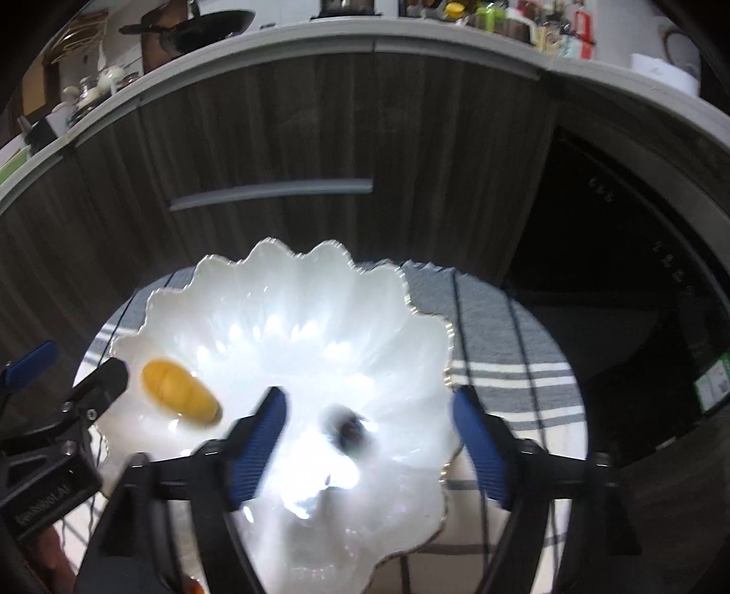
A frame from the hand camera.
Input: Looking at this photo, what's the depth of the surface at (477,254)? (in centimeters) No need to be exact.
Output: 76 centimeters
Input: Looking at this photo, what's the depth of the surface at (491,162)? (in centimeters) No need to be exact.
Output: 54 centimeters
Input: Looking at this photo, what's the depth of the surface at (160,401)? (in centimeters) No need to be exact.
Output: 16 centimeters
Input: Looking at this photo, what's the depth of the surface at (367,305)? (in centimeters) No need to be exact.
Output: 23 centimeters
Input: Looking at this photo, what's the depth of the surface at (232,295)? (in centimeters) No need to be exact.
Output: 24 centimeters
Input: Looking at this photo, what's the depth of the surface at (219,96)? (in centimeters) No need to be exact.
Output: 41 centimeters
